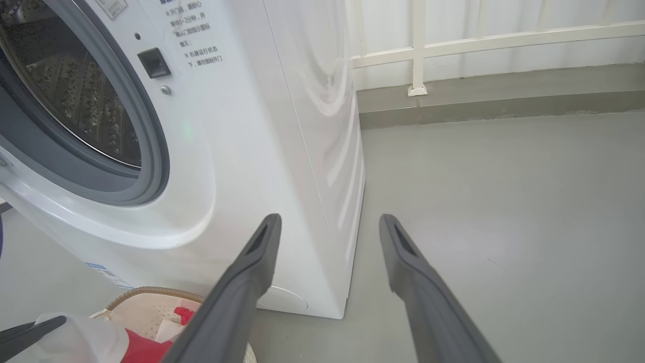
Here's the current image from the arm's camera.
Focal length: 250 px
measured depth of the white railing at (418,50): 37.3 inches
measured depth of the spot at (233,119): 8.1 inches
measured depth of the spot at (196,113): 8.3 inches
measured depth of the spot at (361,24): 38.0 inches
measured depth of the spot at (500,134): 32.7 inches
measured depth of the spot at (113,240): 16.8 inches
